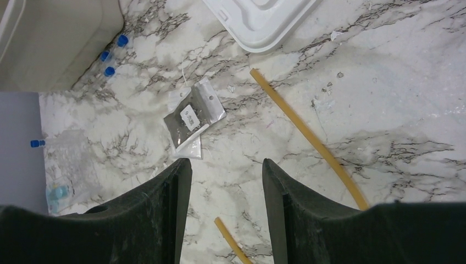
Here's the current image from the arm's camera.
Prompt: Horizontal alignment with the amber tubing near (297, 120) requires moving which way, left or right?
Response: Right

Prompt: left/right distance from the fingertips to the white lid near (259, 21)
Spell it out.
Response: Right by three centimetres

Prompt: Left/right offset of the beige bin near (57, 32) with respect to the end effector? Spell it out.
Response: Left by twenty-five centimetres

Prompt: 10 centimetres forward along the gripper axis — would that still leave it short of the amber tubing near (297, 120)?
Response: No

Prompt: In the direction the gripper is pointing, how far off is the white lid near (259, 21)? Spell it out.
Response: Sixteen centimetres

